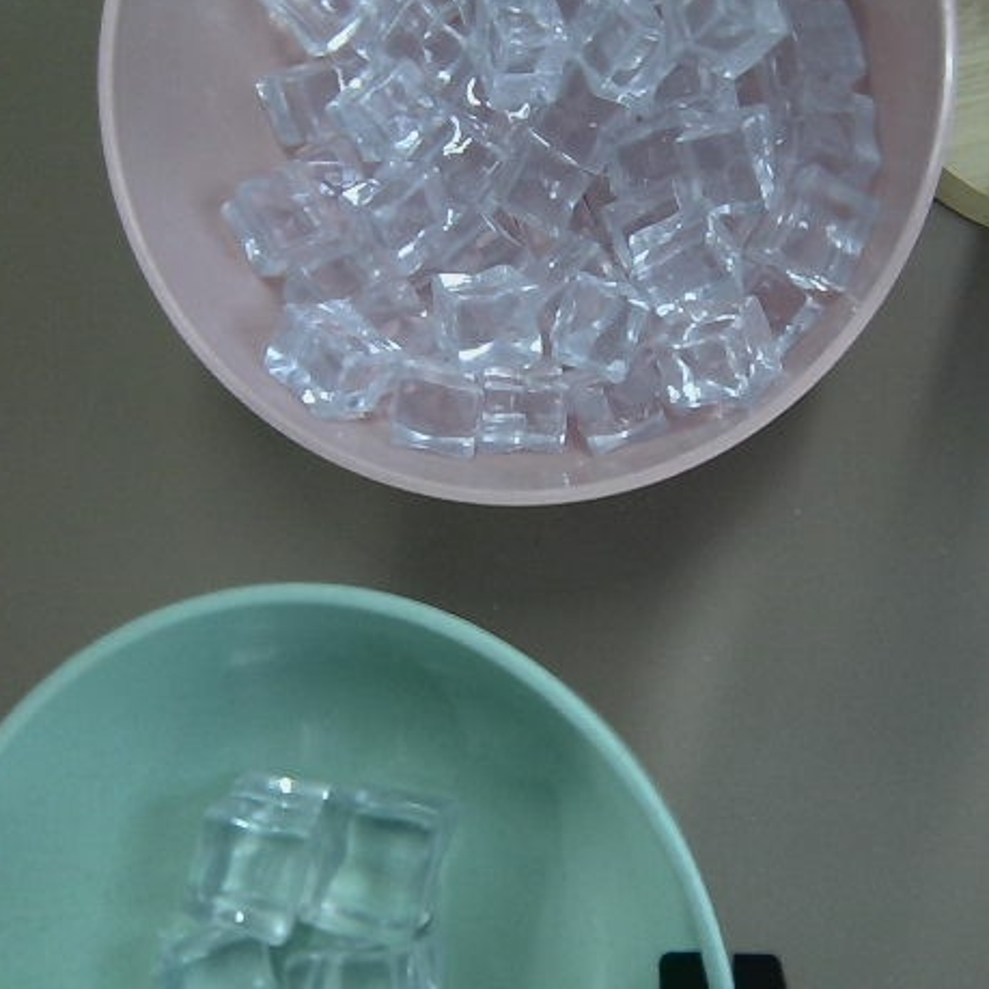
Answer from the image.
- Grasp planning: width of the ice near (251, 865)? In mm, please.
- approximately 20 mm
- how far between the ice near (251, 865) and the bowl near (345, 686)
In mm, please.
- approximately 36 mm
